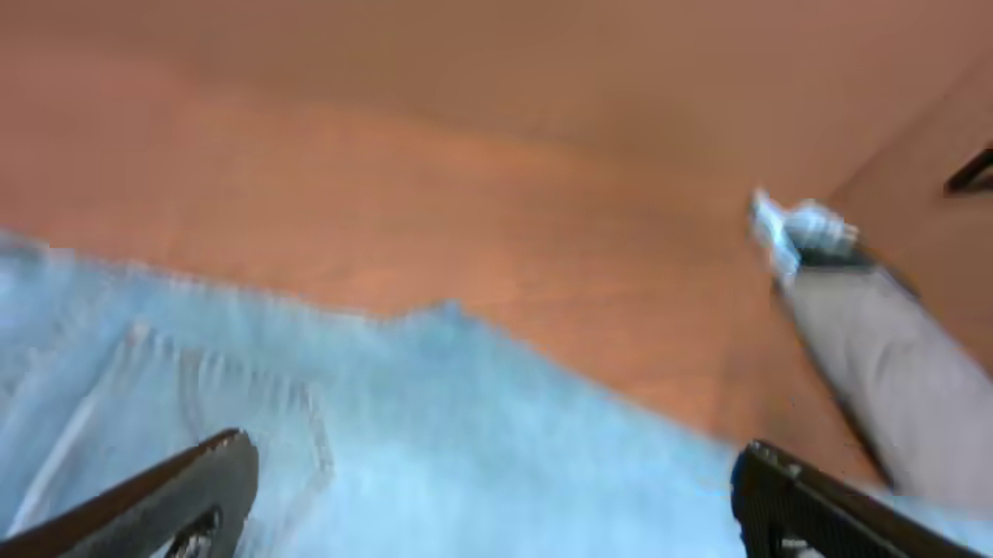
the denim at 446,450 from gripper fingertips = 302 mm
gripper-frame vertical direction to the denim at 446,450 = down
